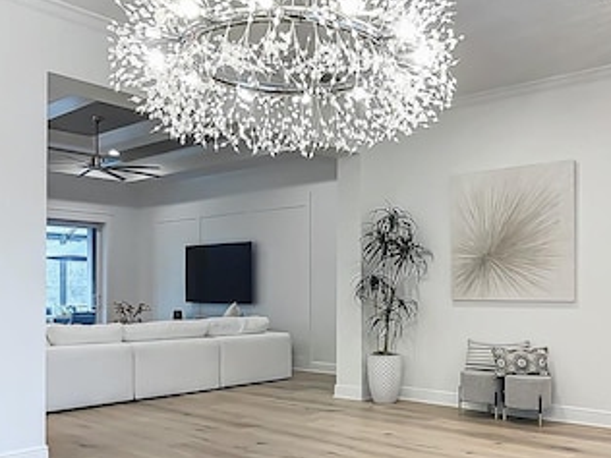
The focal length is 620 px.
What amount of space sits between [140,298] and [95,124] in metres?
4.27

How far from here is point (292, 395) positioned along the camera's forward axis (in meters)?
6.72

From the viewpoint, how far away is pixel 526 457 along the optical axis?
3922 mm

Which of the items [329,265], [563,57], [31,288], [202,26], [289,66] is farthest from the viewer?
[329,265]

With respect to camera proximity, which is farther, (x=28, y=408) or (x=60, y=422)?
(x=60, y=422)

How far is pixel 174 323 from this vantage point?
7.03 meters

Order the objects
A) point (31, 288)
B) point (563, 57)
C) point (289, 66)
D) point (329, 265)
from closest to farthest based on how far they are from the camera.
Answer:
1. point (289, 66)
2. point (31, 288)
3. point (563, 57)
4. point (329, 265)

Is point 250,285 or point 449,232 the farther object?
point 250,285

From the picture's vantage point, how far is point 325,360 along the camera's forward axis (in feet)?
27.9

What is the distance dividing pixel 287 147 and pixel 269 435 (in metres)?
2.24

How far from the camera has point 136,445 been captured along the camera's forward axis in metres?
4.48

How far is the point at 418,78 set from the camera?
329 centimetres

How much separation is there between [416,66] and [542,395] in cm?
308

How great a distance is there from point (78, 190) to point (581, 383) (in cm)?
906

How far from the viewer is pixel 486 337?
5619 millimetres

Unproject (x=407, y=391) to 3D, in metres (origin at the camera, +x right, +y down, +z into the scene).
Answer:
(1.07, 1.70, 6.22)

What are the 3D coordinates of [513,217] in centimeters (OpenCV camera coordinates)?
(191, -10, 551)

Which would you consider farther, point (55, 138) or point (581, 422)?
point (55, 138)

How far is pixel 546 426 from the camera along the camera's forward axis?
485cm

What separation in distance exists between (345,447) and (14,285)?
243 centimetres

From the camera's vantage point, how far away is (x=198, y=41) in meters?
3.09

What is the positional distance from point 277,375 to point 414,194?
3.14 meters

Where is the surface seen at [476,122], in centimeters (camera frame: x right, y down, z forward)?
(164, -99, 589)
